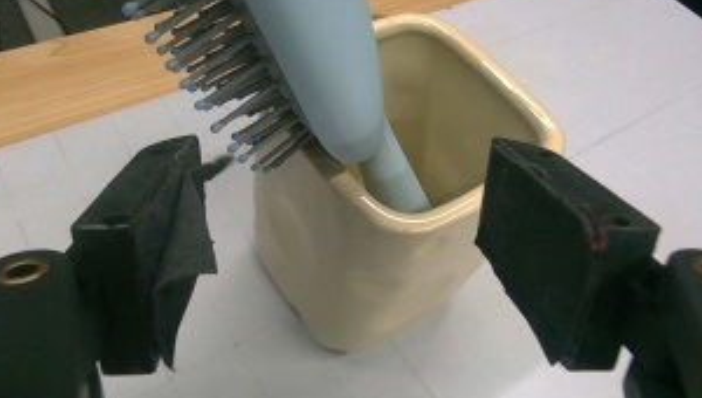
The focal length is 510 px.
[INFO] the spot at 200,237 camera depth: 9.7 cm
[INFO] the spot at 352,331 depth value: 19.1 cm
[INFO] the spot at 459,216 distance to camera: 14.1 cm
